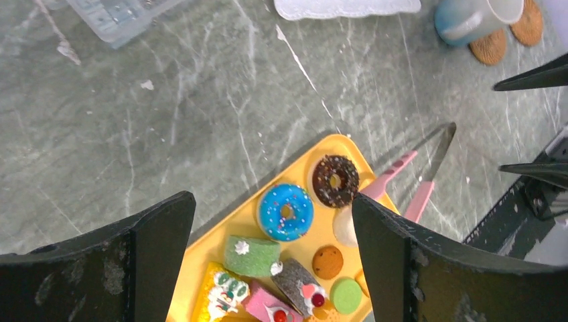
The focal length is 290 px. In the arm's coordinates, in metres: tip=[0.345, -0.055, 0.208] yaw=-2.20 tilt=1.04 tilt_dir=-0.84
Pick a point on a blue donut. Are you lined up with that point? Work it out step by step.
Blue donut: at (285, 229)
Spot straight below the gripper: (219, 196)
Offset right in the picture ≈ 0.069 m
Offset up in the picture ≈ -0.036 m
Picture right, in the arm's axes = (cos(yaw), sin(yaw)) = (cos(-2.20), sin(-2.20)) = (-0.589, -0.808)
Picture up, in the arm's axes = (-sin(yaw), cos(yaw)) = (0.808, -0.589)
Move = offset right × picture right + offset up × picture up = 0.069 × (-0.589, -0.808) + (-0.036) × (0.808, -0.589) = (-0.070, -0.035) m
Target = tip + move = (0.345, -0.055) + (-0.070, -0.035) = (0.275, -0.090) m
Length of the move = √((-0.070)² + (-0.035)²) = 0.078 m
Lined up (within 0.02 m)? 0.078 ≥ 0.02, so no
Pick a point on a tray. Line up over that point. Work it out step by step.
Tray: at (203, 251)
Spot straight below the gripper: (219, 196)
Offset right in the picture ≈ -0.015 m
Offset up in the picture ≈ -0.061 m
Picture right, in the arm's axes = (cos(yaw), sin(yaw)) = (cos(-2.20), sin(-2.20)) = (-0.589, -0.808)
Picture up, in the arm's axes = (-sin(yaw), cos(yaw)) = (0.808, -0.589)
Move = offset right × picture right + offset up × picture up = -0.015 × (-0.589, -0.808) + (-0.061) × (0.808, -0.589) = (-0.040, 0.048) m
Target = tip + move = (0.345, -0.055) + (-0.040, 0.048) = (0.305, -0.007) m
Length of the move = √((-0.040)² + 0.048²) = 0.062 m
Lined up before moving (within 0.02 m)? 0.062 ≥ 0.02, so no
